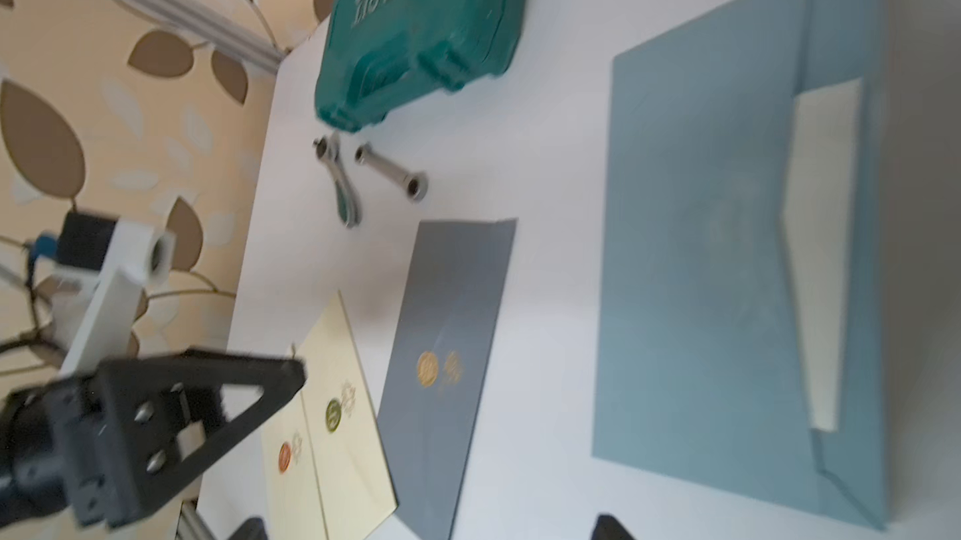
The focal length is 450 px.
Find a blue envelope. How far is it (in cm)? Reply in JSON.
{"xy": [707, 401], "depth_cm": 19.9}
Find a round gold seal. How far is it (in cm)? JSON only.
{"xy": [428, 365], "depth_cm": 34.0}
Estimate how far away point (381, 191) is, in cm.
43.6
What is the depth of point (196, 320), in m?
0.765
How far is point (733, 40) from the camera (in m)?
0.218
